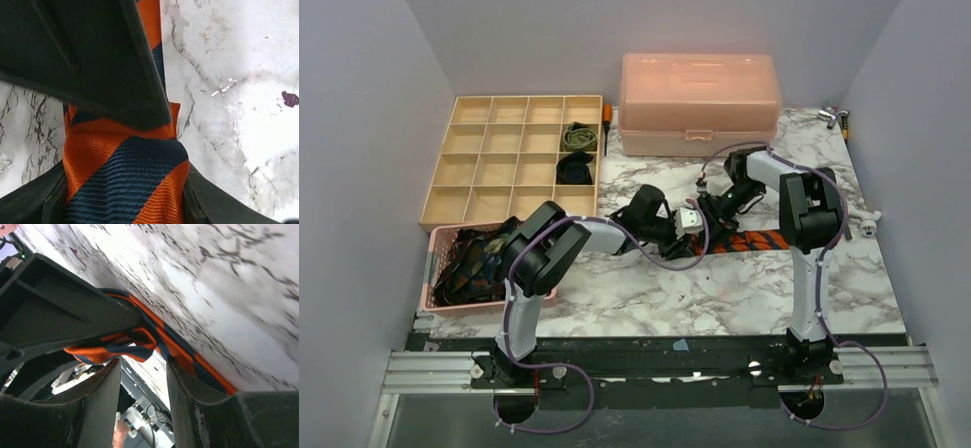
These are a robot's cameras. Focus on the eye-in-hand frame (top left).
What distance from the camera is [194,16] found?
175 millimetres

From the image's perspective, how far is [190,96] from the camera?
0.539 ft

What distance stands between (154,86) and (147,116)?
0.040 ft

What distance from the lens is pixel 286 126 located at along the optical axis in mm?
163

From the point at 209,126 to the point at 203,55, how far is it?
36 millimetres

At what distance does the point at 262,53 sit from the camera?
0.171 metres

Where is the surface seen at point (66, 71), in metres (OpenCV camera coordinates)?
(-0.025, -0.012, 0.100)

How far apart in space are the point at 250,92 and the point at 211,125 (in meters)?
0.026

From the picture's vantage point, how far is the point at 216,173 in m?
0.156

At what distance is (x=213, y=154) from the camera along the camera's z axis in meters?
0.158

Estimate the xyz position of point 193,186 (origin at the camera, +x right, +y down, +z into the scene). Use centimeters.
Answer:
(1.5, 2.5, 11.1)

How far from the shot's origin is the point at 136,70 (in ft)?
0.334

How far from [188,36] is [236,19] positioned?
0.027 meters

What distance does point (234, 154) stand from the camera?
15.9cm

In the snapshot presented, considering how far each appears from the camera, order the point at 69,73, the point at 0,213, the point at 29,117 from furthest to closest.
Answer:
the point at 29,117 > the point at 69,73 > the point at 0,213

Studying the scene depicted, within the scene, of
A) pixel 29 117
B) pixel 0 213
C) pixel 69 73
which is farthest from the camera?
pixel 29 117

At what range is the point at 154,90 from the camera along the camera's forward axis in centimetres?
10.8

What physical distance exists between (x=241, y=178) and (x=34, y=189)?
9.5 cm

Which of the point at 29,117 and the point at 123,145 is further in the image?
the point at 29,117

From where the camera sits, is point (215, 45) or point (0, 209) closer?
point (0, 209)

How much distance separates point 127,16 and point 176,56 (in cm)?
8.1

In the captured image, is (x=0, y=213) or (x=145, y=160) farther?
(x=145, y=160)

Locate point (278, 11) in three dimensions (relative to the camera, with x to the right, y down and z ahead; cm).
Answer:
(6.8, -5.3, 17.8)
